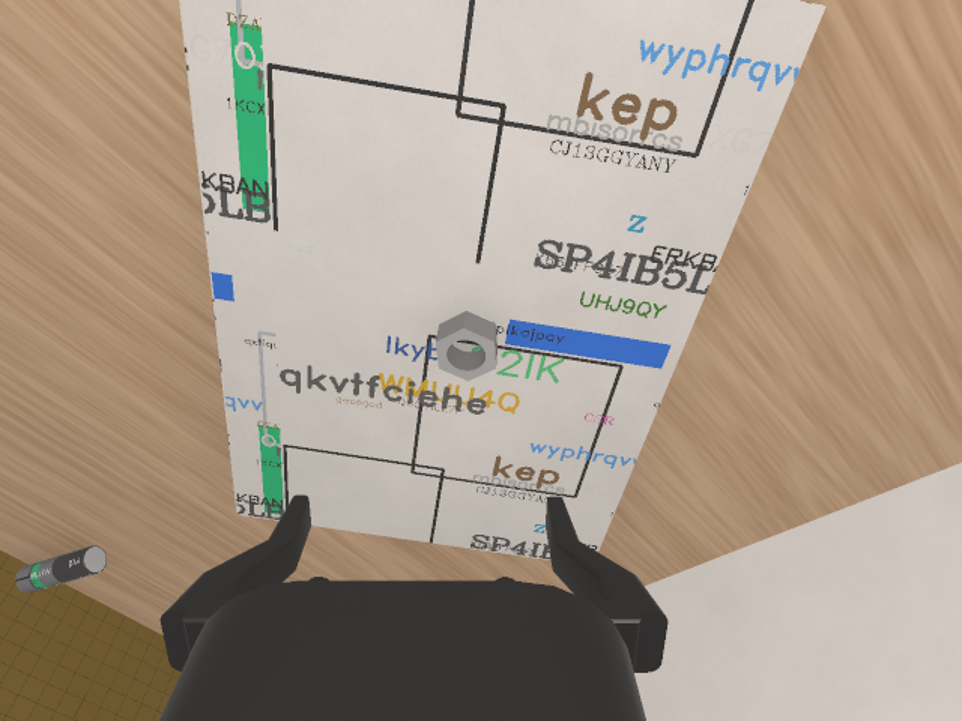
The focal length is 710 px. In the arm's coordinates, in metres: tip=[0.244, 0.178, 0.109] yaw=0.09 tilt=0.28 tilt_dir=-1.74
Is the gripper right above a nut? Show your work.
Nut: at (462, 358)
Going straight down, the gripper lands at: (456, 335)
Error right in the image ≈ 0.002 m
Error up in the image ≈ -0.007 m
Image right, in the arm's axes = (cos(yaw), sin(yaw)) = (cos(0.09), sin(0.09)) = (0.996, 0.090)
Image up, in the arm's axes = (-sin(yaw), cos(yaw)) = (-0.090, 0.996)
Move = error right × image right + error up × image up = 0.002 × (0.996, 0.090) + (-0.007) × (-0.090, 0.996) = (0.003, -0.007) m
Goal = tip + move = (0.244, 0.178) + (0.003, -0.007) = (0.247, 0.171) m
Distance to move = √(0.003² + (-0.007)²) = 0.008 m
Lined up (within 0.02 m)? 0.008 < 0.02, so yes
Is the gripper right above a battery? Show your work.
Battery: at (60, 570)
Going straight down, the gripper lands at: (456, 335)
Error right in the image ≈ -0.203 m
Error up in the image ≈ -0.171 m
Image right, in the arm's axes = (cos(yaw), sin(yaw)) = (cos(0.09), sin(0.09)) = (0.996, 0.090)
Image up, in the arm's axes = (-sin(yaw), cos(yaw)) = (-0.090, 0.996)
Move = error right × image right + error up × image up = -0.203 × (0.996, 0.090) + (-0.171) × (-0.090, 0.996) = (-0.187, -0.189) m
Goal = tip + move = (0.244, 0.178) + (-0.187, -0.189) = (0.057, -0.011) m
Distance to move = √((-0.187)² + (-0.189)²) = 0.266 m
Lined up (within 0.02 m)? 0.266 ≥ 0.02, so no
